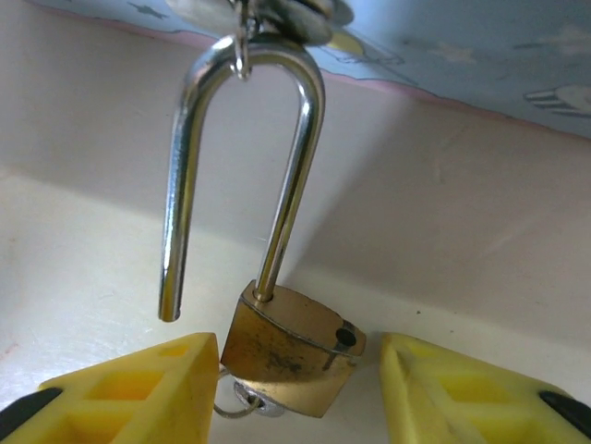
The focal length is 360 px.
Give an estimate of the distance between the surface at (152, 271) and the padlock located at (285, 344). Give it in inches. It's about 2 inches.
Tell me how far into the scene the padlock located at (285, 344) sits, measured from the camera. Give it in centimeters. The depth is 8 centimeters.
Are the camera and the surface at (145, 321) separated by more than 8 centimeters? Yep
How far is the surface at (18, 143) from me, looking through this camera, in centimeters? Around 11 centimeters.
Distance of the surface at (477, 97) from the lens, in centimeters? I'd estimate 7 centimeters.
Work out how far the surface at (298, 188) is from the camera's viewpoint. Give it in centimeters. Somewhere near 7 centimeters.
